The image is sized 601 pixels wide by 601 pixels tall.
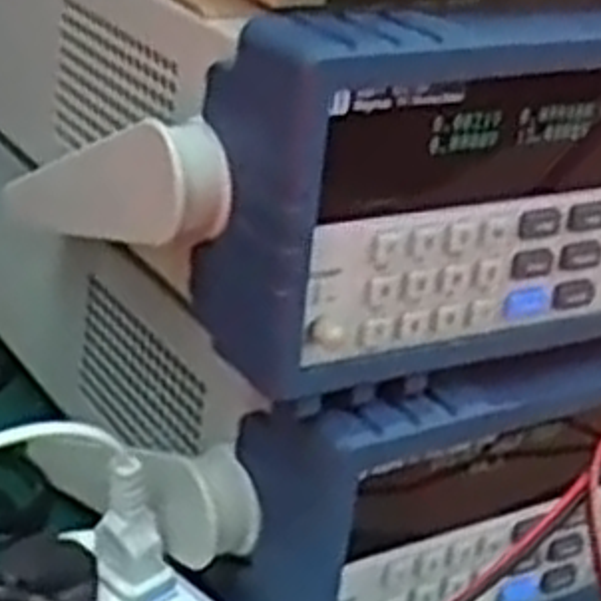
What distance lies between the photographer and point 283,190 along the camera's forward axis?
347mm

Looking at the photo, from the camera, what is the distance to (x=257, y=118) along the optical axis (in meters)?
0.350

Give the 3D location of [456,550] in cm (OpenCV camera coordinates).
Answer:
(4.9, 7.9, 43.4)

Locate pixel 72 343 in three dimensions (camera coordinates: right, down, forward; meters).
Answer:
(-0.090, 0.017, 0.527)

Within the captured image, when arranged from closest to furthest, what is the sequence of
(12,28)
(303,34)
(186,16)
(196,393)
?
(303,34) < (186,16) < (196,393) < (12,28)

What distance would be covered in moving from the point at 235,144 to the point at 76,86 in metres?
0.120

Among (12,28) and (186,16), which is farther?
(12,28)

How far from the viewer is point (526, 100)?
1.267 ft

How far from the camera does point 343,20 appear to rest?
0.357 metres

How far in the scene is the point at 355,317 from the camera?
0.376 meters

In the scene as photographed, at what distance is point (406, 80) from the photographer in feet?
1.148

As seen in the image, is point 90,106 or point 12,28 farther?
point 12,28

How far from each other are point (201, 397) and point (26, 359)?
5.95 inches

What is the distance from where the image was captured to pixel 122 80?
432mm

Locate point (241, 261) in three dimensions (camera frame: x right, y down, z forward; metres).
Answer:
(-0.016, -0.011, 0.372)

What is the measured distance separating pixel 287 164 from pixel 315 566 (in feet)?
0.426

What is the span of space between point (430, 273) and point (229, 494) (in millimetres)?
98

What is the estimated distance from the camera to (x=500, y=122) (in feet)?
1.267

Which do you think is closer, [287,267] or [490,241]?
[287,267]

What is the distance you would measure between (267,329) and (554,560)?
0.516 ft

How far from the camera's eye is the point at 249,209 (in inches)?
14.21

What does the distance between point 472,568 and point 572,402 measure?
0.062 metres

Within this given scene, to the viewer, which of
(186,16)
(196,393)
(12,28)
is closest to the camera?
(186,16)
